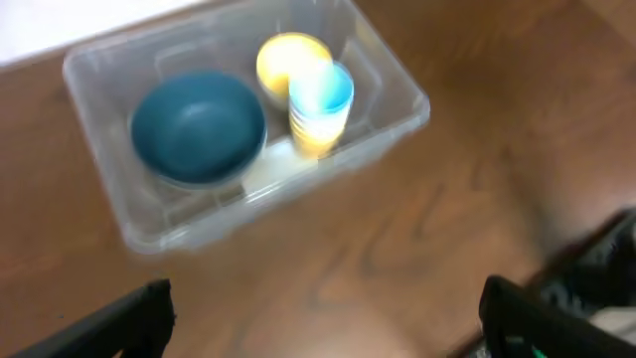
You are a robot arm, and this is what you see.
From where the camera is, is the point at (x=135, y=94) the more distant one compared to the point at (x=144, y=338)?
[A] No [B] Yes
B
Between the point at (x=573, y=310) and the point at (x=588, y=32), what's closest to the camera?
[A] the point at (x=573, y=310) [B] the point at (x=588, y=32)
A
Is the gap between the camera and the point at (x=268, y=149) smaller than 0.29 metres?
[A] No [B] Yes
A
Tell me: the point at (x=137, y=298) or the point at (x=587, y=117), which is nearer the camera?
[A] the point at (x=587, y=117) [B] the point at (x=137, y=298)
B
